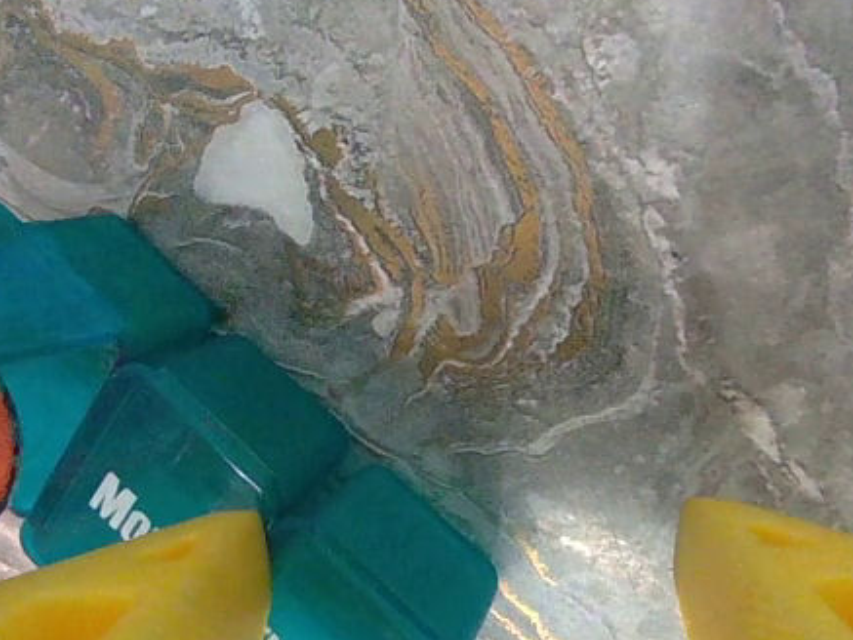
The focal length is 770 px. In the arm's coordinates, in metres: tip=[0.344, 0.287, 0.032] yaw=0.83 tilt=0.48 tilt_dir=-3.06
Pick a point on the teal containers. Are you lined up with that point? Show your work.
Teal containers: pixel (190, 449)
Going straight down, the gripper lands at: (508, 492)
Gap right in the picture ≈ -0.036 m
Gap up in the picture ≈ 0.011 m
Picture right, in the arm's axes = (cos(yaw), sin(yaw)) = (cos(0.83), sin(0.83)) = (0.675, 0.738)
Picture up, in the arm's axes = (-sin(yaw), cos(yaw)) = (-0.738, 0.675)
Move = gap right · picture right + gap up · picture up = -0.036 · (0.675, 0.738) + 0.011 · (-0.738, 0.675) = (-0.032, -0.019) m
Goal = tip + move = (0.344, 0.287) + (-0.032, -0.019) = (0.312, 0.268) m
Length of the move = √((-0.032)² + (-0.019)²) = 0.037 m
Lined up (within 0.02 m)? 0.037 ≥ 0.02, so no
